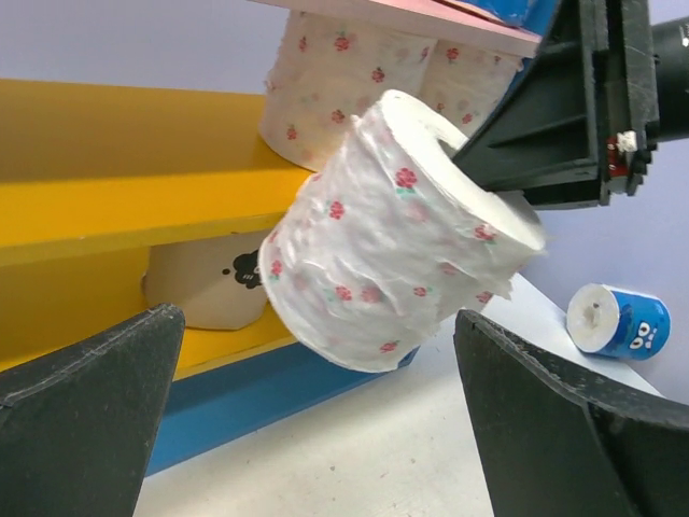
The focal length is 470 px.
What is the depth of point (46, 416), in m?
0.080
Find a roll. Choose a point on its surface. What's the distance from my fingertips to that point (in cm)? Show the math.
Where the fingertips would meet: pixel (316, 317), depth ≈ 14.9 cm
Roll: pixel (393, 248), depth ≈ 20.4 cm
Ahead = object depth − fingertip depth = 20.4 − 14.9 = 5.5 cm
Right of the fingertips ≈ 3.2 cm
Down from the fingertips ≈ -2.4 cm
Total distance = √(ahead² + right² + down²) = √(5.5² + 3.2² + (-2.4)²) = 6.8 cm
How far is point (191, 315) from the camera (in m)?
0.361
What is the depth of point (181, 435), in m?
0.445
